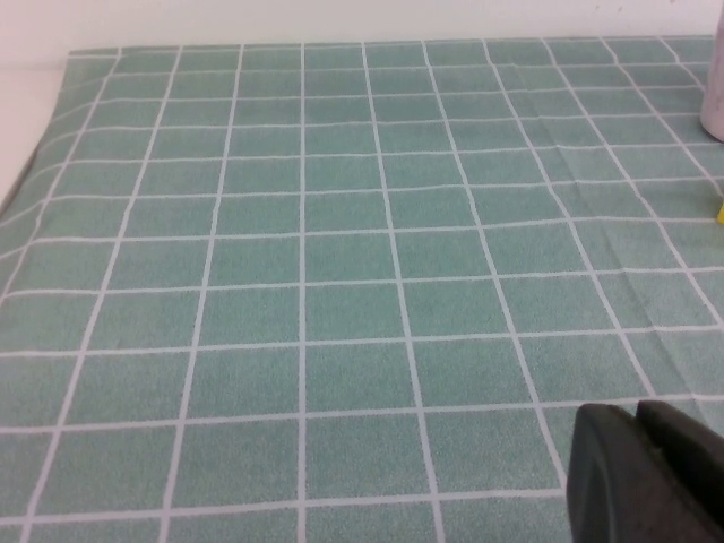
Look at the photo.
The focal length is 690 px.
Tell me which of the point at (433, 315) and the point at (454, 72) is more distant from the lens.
The point at (454, 72).
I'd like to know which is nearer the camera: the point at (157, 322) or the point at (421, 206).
The point at (157, 322).
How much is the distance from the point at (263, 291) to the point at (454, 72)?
~0.279 meters.
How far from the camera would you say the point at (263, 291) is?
~0.337 meters.
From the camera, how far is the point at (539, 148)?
~0.444 meters.
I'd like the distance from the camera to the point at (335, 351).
~0.307 meters.
